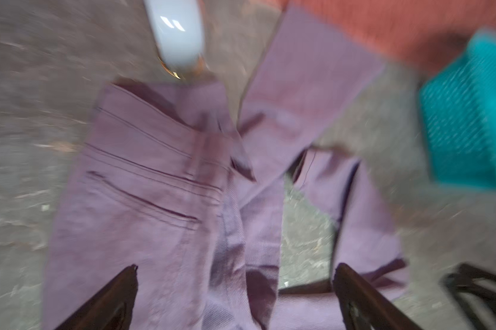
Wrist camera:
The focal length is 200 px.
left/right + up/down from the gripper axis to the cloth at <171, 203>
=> left by 6.6 centimeters, then down by 4.5 centimeters
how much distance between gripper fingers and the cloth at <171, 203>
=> around 13.7 centimeters
